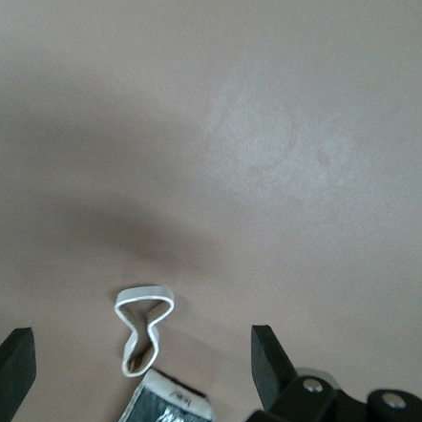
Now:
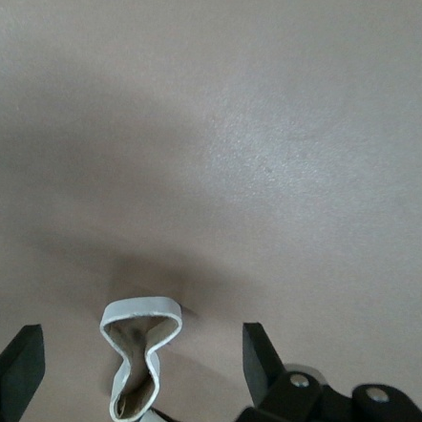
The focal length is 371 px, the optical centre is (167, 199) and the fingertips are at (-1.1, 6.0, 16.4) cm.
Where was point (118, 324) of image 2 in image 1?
[127, 305]
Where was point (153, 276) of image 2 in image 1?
[152, 262]
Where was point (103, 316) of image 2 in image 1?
[117, 300]
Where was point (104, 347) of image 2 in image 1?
[117, 321]
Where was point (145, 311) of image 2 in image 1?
[147, 296]
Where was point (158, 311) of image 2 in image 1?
[156, 296]
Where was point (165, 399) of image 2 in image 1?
[162, 359]
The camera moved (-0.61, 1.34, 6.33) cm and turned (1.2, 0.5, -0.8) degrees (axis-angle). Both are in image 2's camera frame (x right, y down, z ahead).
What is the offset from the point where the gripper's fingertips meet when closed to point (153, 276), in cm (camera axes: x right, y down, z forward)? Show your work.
Match in image 1: (152, 262)
Lens distortion: small
With the camera's turn undone = (152, 262) rotated by (-1.2, -0.5, 0.8) degrees = (148, 270)
Parallax in y = 270 - 276 = -6 px, too small to triangulate
Estimated depth ≈ 17.6 cm
Right of the camera = (x - centre x) * depth / focal length = (153 - 167) * 17.6 / 371 = -0.7 cm
Down from the camera = (y - centre y) * depth / focal length = (276 - 199) * 17.6 / 371 = 3.7 cm
From the fingertips = (right, down, depth) - fingertips = (-0.7, 3.7, 17.6) - (-1.1, 6.0, 16.4) = (0.4, -2.3, 1.2) cm
If I closed now, would that point be between the fingertips? no
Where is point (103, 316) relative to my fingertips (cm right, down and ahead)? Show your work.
Match in image 1: (117, 300)
Lens distortion: small
With the camera's turn undone = (117, 300) rotated by (-1.2, -0.5, 0.8) degrees = (112, 308)
Parallax in x = 112 - 103 = 9 px, too small to triangulate
Estimated depth ≈ 17.2 cm
Right of the camera = (x - centre x) * depth / focal length = (103 - 167) * 17.2 / 371 = -3.0 cm
Down from the camera = (y - centre y) * depth / focal length = (316 - 199) * 17.2 / 371 = 5.4 cm
From the fingertips = (right, down, depth) - fingertips = (-3.0, 5.4, 17.2) - (-1.1, 6.0, 16.4) = (-1.9, -0.6, 0.8) cm
If I closed now, would that point be between the fingertips? maybe
